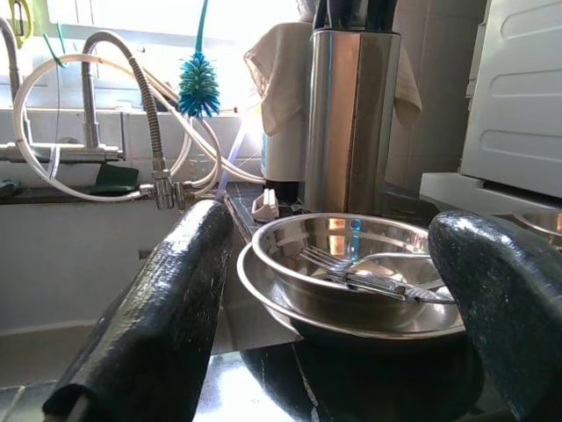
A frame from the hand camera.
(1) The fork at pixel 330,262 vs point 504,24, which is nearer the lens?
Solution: the fork at pixel 330,262
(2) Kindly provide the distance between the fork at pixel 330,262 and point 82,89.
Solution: 48.4 cm
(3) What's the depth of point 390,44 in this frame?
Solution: 43.2 cm
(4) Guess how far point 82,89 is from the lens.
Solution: 53.7 cm
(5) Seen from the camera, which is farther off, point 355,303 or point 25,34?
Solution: point 25,34
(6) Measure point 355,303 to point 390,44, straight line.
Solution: 35.7 cm
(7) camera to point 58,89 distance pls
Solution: 56.0 cm
